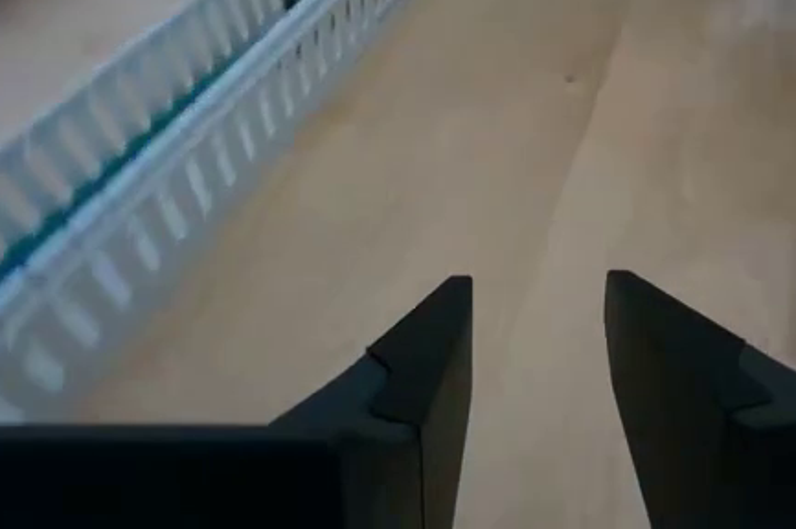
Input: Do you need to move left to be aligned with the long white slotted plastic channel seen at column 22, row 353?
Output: Yep
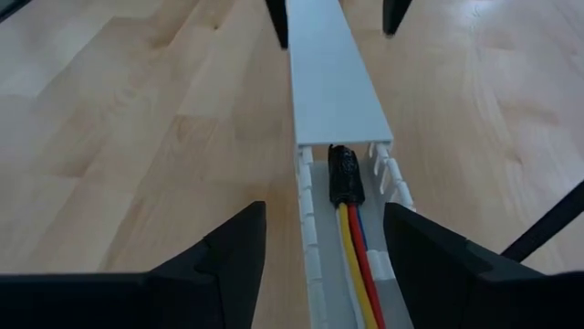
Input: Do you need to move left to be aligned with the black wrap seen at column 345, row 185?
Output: Nope
